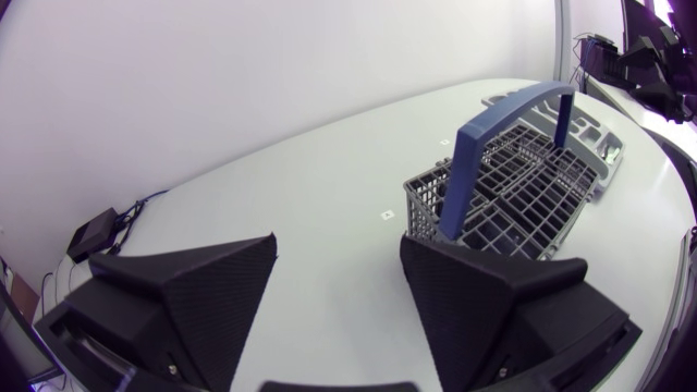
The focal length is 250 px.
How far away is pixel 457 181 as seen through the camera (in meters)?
0.149

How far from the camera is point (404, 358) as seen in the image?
0.199m

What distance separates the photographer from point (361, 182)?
442mm

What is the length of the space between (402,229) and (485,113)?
0.768 feet

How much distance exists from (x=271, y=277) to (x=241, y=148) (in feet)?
1.332

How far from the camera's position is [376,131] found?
576mm

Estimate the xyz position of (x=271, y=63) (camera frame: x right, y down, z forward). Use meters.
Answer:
(-0.160, -0.273, 0.533)

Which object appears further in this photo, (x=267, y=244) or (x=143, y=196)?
(x=143, y=196)

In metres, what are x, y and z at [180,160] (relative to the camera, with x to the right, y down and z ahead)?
(-0.423, -0.045, 0.563)

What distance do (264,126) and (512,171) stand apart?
22.17 inches

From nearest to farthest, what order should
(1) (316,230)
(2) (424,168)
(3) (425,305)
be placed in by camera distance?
(3) (425,305) < (1) (316,230) < (2) (424,168)

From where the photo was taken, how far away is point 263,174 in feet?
1.735

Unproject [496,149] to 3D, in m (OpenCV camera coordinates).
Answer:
(0.188, -0.033, 0.251)

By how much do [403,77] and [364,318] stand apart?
2.143ft

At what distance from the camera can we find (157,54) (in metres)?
0.403

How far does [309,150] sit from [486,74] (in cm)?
77.1

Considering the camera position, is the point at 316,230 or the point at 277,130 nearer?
the point at 316,230

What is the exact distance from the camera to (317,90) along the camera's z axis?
615 millimetres

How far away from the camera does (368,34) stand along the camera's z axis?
1.879 ft

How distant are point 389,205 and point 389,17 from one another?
1.693ft

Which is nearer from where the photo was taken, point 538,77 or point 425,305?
point 425,305

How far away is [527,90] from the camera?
141 mm

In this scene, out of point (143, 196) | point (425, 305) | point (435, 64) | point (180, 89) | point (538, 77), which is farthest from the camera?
point (538, 77)
